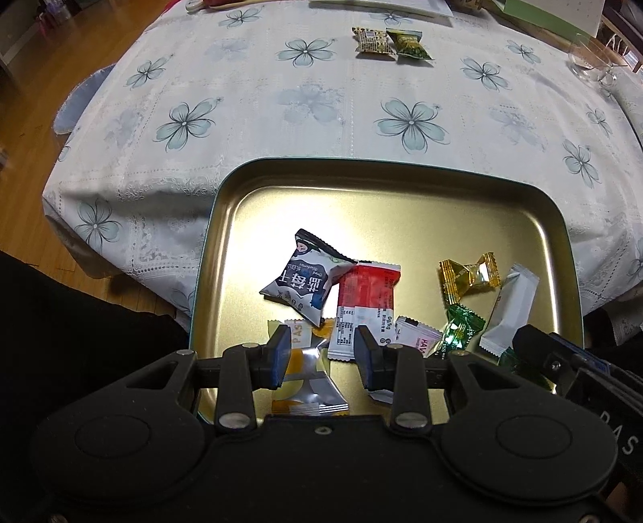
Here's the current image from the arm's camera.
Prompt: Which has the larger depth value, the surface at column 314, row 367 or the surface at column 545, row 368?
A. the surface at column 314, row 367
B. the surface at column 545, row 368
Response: A

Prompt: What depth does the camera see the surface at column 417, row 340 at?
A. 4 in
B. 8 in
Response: B

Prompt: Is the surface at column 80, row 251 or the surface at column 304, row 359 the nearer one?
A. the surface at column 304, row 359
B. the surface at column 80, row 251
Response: A

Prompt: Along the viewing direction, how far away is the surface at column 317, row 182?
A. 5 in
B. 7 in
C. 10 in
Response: C

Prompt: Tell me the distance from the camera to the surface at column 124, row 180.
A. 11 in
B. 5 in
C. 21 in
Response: A

